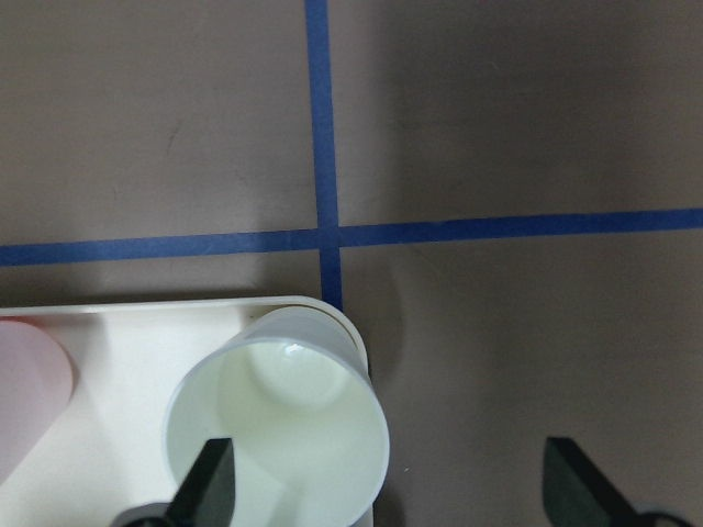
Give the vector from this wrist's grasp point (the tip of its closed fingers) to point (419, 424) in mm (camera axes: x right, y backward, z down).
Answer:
(21, -103, 25)

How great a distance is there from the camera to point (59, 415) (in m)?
0.257

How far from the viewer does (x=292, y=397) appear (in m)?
0.258

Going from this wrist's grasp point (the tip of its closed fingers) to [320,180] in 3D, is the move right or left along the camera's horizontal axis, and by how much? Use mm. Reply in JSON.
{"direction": "left", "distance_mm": 28}

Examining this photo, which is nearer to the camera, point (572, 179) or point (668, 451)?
point (572, 179)

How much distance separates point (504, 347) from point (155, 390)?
0.177 meters

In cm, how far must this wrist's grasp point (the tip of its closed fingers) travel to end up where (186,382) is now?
7.5

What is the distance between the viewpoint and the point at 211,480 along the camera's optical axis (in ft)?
0.397

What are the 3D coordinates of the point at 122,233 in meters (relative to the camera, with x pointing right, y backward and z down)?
(-0.111, -0.243, -0.015)

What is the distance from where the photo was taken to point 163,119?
234mm

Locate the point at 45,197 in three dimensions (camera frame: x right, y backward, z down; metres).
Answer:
(-0.146, -0.240, -0.032)

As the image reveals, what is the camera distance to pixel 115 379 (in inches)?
10.01

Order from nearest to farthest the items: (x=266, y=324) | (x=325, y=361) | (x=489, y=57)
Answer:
(x=266, y=324), (x=489, y=57), (x=325, y=361)

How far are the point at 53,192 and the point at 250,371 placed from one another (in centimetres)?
12.6

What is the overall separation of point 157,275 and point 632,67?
24.3 centimetres

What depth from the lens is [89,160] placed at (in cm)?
23.7

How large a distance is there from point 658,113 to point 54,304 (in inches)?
11.91

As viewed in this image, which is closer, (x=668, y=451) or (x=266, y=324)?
(x=266, y=324)

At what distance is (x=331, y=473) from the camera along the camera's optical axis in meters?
0.214

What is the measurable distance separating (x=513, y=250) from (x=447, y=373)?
0.070 meters

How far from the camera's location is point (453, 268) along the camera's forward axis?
24.8 cm

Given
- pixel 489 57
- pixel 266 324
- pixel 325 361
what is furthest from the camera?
pixel 325 361

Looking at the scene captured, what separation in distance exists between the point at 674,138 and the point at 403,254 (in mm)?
138

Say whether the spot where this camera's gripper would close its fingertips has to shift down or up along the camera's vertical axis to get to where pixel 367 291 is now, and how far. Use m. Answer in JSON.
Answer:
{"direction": "up", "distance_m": 0.045}

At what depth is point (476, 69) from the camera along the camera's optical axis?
0.232 m

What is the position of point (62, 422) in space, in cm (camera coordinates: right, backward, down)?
(-14.8, -25.8, 8.0)

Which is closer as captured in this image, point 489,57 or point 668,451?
point 489,57
